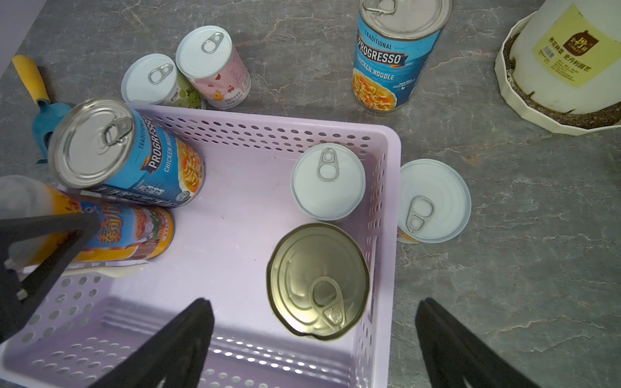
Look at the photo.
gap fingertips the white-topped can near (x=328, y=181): 5.3 inches.
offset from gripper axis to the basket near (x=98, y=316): Left by 10.1 inches, down by 6.1 inches.
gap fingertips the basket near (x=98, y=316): 12.5 inches.
